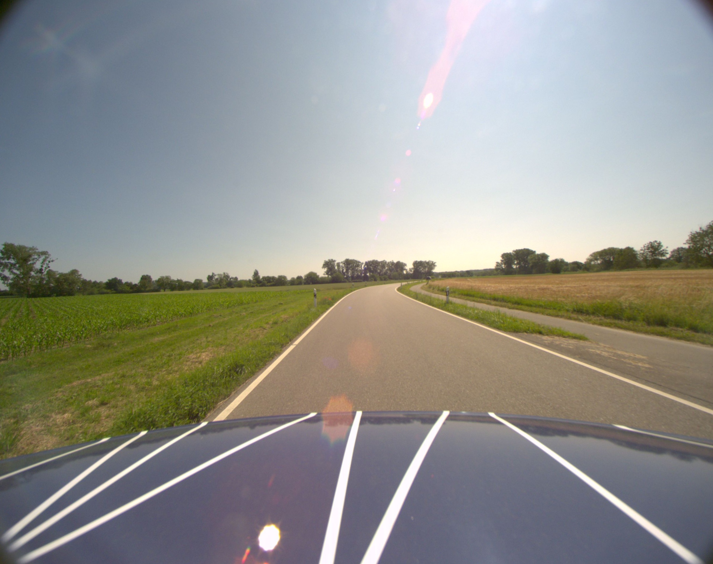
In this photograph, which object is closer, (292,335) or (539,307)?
(292,335)

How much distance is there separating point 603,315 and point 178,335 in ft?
58.3

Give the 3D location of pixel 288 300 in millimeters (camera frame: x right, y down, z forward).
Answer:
(-8051, 2157, 30937)

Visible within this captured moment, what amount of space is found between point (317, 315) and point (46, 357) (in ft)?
30.0

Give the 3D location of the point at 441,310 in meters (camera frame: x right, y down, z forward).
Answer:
(4.30, 1.40, 12.90)

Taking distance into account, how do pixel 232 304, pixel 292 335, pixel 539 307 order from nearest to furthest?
pixel 292 335 → pixel 539 307 → pixel 232 304

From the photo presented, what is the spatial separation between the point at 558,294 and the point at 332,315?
49.2ft

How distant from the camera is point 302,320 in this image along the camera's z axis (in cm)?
1005

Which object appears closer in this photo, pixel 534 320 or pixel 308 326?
pixel 308 326

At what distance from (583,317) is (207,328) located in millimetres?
17218

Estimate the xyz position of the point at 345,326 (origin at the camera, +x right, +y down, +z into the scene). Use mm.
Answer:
(-401, 1595, 9403)

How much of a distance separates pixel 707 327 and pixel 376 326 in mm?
9032

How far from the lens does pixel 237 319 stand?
16.4 meters

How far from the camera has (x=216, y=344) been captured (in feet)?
32.9

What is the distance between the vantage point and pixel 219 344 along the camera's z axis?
10.1m

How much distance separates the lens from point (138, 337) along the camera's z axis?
11846 millimetres

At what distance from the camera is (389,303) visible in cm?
1739

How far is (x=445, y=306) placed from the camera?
13480 millimetres

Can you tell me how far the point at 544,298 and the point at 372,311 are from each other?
10.4 m

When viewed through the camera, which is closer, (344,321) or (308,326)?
(308,326)

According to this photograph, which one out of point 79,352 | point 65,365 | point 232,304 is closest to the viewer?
point 65,365

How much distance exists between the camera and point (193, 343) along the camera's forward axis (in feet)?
33.9

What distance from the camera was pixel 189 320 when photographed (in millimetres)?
16001
